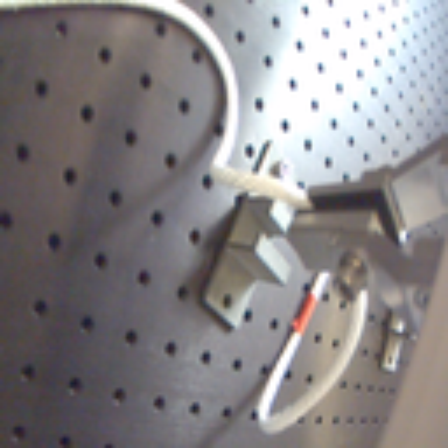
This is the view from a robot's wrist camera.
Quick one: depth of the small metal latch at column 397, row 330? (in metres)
0.337 meters.

